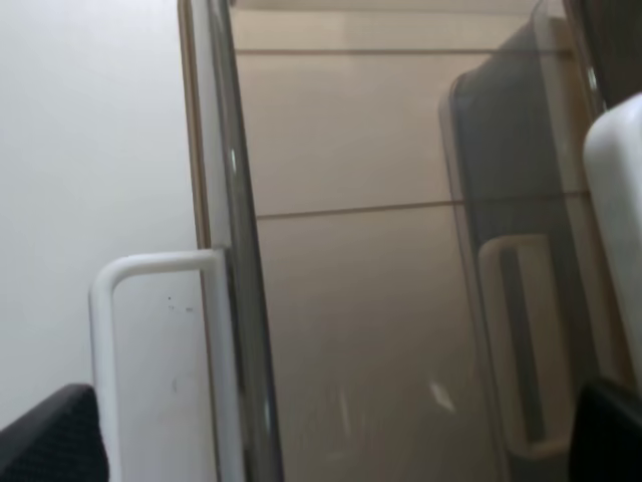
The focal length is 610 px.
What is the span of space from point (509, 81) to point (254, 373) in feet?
0.631

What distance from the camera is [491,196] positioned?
10.86 inches

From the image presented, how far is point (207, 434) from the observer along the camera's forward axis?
0.975ft

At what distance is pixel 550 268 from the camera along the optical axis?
0.280 m

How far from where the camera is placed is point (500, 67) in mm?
274

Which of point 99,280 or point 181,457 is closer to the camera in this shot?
point 99,280

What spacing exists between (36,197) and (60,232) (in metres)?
0.020

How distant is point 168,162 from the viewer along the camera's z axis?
1.025 feet

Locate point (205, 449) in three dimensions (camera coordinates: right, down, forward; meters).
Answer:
(-0.057, 0.100, 0.296)

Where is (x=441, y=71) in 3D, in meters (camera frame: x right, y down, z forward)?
(0.052, -0.075, 0.269)

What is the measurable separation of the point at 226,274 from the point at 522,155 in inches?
6.56

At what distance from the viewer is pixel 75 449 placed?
0.328 feet

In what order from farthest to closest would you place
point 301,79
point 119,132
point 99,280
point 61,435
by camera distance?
point 119,132, point 301,79, point 99,280, point 61,435

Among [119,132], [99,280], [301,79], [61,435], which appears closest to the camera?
[61,435]

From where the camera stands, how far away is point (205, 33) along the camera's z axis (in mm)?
167

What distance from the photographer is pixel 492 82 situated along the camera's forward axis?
0.898ft

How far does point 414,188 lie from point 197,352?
0.134 m

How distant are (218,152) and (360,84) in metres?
0.116

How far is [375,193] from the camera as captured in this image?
258 millimetres

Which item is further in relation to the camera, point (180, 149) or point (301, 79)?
point (180, 149)

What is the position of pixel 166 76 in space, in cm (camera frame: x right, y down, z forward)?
(-8.1, -8.6, 31.9)

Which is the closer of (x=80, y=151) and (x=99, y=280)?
(x=99, y=280)

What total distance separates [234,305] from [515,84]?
0.181m
